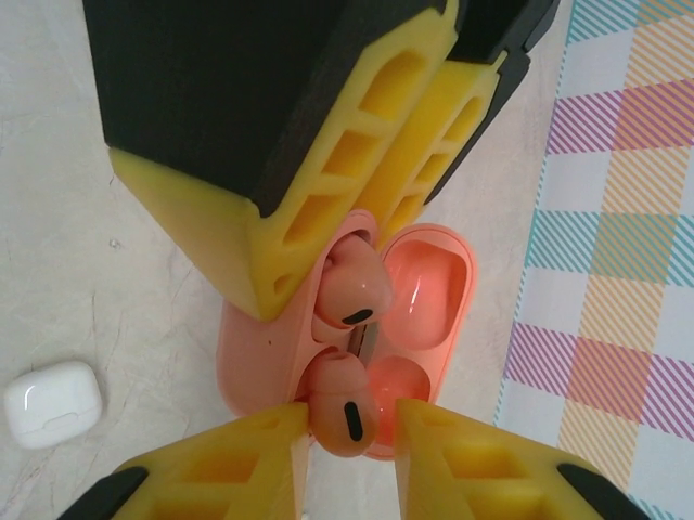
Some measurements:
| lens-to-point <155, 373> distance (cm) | 30 |
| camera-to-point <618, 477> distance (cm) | 53 |
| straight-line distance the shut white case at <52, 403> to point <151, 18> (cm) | 26 |
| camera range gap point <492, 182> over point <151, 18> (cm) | 49 |
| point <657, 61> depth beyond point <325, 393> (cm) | 47 |
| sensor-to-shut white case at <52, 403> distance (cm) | 24 |
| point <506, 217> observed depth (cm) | 58 |
